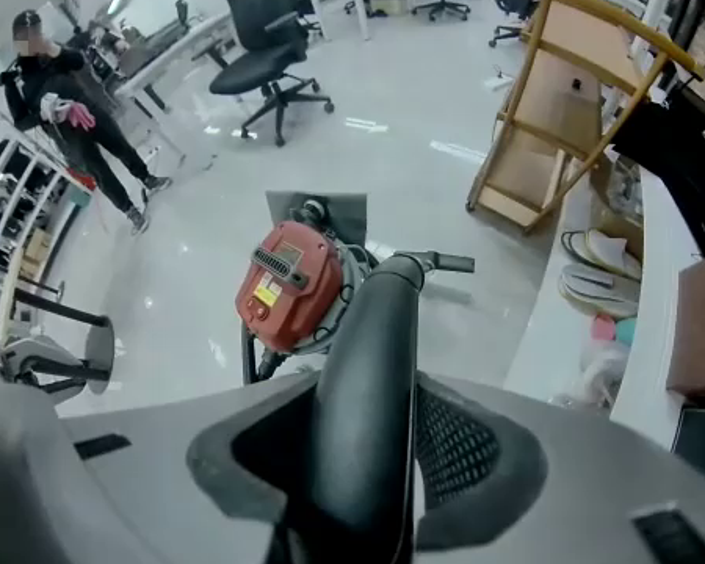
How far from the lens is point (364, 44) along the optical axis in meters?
1.584

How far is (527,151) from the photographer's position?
0.832 meters

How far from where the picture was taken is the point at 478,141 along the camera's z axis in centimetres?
96.8

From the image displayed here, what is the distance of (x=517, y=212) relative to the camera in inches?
28.65

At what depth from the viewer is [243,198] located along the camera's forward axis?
1.228 metres

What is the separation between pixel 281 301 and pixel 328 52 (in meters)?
2.526

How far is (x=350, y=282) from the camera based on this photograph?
53.9cm

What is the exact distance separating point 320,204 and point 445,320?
56.7 centimetres

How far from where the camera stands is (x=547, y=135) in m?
0.416

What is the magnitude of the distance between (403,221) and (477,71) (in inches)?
54.79

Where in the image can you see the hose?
(379, 320)

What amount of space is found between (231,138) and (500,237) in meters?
1.878

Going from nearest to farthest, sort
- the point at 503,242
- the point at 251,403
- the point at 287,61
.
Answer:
the point at 251,403 → the point at 503,242 → the point at 287,61

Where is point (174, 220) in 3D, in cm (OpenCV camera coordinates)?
(-119.6, -38.7, 135.3)

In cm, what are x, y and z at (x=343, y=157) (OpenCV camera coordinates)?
(-5.2, -65.0, 113.5)

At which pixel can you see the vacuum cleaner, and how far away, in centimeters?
(285, 281), 45.0 centimeters

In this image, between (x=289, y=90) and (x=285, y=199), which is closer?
(x=285, y=199)

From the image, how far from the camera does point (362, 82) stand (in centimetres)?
134.8

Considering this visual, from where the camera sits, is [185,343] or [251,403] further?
[185,343]
